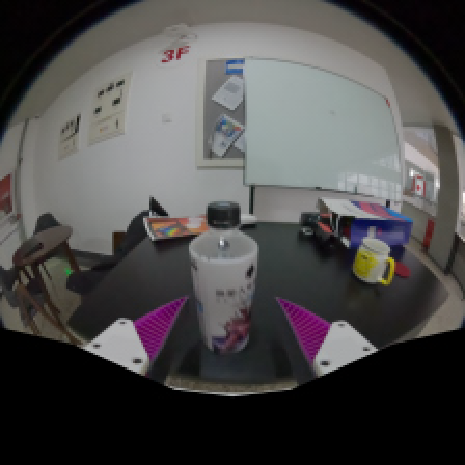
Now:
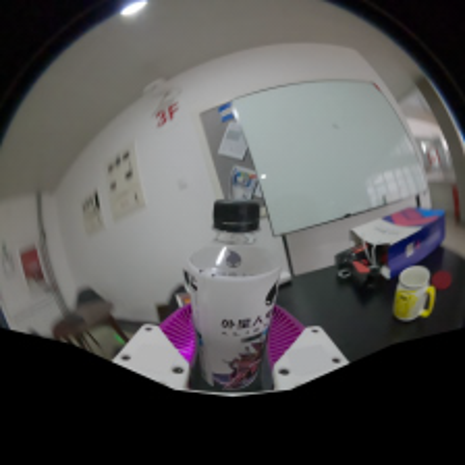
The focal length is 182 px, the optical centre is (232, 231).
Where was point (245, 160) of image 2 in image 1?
[236, 113]
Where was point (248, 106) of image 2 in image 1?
[256, 69]
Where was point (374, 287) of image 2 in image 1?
[335, 249]
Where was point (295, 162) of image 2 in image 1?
[284, 128]
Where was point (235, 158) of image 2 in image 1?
[226, 108]
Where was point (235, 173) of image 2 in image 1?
[221, 121]
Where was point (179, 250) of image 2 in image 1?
[145, 182]
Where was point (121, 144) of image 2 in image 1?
[119, 72]
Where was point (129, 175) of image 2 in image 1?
[117, 102]
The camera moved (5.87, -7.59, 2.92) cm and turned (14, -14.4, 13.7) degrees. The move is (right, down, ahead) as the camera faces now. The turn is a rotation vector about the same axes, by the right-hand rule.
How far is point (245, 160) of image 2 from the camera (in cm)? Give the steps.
Same point in image 1: (236, 113)
Lens distortion: too large to triangulate
Depth by eye ≈ 129.2 cm
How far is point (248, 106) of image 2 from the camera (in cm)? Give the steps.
Same point in image 1: (256, 69)
Lens distortion: too large to triangulate
Depth by eye ≈ 91.8 cm
